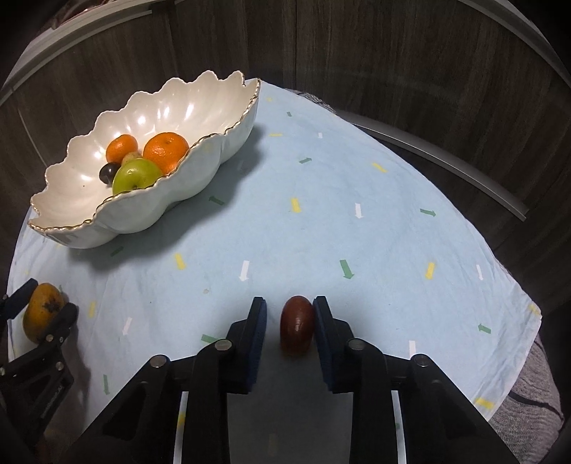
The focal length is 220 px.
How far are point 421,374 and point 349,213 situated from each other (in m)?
0.127

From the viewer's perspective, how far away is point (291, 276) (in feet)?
0.450

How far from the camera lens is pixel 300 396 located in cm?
9.7

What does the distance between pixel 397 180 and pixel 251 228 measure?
0.138 m

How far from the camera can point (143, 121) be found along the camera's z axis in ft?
0.758

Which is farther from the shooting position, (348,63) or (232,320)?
(348,63)

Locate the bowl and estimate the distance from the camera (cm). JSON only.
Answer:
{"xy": [142, 214], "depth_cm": 11.4}

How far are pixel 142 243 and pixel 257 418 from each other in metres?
0.154

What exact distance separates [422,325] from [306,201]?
124 millimetres

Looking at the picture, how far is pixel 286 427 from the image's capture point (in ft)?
0.286

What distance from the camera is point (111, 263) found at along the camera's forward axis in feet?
0.465

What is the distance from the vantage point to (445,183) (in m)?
0.362

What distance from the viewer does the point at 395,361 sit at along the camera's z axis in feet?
0.228

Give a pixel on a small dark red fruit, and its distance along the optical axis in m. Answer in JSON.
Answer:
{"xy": [296, 323], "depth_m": 0.105}

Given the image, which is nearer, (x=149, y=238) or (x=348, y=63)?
(x=149, y=238)

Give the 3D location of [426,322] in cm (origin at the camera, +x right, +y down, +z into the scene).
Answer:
(8.8, 4.9, 11.4)

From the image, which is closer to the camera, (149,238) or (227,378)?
(227,378)

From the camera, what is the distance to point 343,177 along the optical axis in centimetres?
18.4

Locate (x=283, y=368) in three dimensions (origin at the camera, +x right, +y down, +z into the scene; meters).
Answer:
(-0.003, 0.067, 0.106)

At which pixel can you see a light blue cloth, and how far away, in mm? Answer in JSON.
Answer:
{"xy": [321, 214], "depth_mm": 163}
